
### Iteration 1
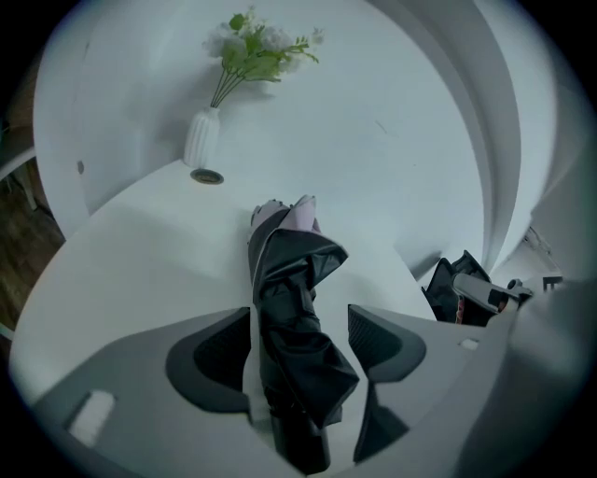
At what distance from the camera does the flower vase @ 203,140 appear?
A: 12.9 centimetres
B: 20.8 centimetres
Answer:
B: 20.8 centimetres
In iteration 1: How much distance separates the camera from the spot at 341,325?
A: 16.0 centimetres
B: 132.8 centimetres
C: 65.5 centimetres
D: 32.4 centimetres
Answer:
A: 16.0 centimetres
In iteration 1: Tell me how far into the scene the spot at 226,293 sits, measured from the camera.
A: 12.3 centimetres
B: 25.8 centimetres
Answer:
A: 12.3 centimetres

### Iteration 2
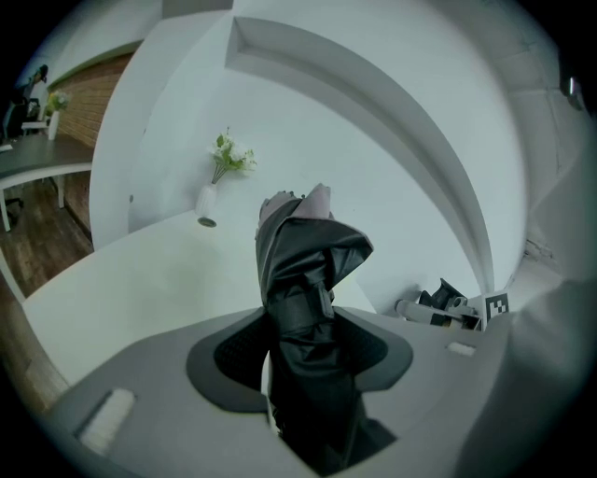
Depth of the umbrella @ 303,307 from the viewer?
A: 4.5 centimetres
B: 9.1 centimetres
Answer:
B: 9.1 centimetres
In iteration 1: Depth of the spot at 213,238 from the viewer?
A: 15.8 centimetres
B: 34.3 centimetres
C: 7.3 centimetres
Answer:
A: 15.8 centimetres
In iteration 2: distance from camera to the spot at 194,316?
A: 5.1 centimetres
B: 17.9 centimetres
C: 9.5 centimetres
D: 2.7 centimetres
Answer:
B: 17.9 centimetres
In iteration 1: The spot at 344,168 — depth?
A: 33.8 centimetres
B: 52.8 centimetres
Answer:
A: 33.8 centimetres
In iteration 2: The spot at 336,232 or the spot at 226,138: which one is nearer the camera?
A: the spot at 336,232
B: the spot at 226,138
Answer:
A: the spot at 336,232
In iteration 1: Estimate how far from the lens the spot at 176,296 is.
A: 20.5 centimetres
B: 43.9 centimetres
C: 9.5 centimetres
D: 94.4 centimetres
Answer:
C: 9.5 centimetres
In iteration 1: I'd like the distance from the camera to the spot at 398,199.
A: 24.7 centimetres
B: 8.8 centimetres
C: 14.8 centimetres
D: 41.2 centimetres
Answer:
D: 41.2 centimetres
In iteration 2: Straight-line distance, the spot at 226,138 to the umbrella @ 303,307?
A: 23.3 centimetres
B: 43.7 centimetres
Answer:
B: 43.7 centimetres
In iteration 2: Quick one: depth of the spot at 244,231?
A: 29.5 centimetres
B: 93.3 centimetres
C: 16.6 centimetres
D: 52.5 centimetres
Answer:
D: 52.5 centimetres
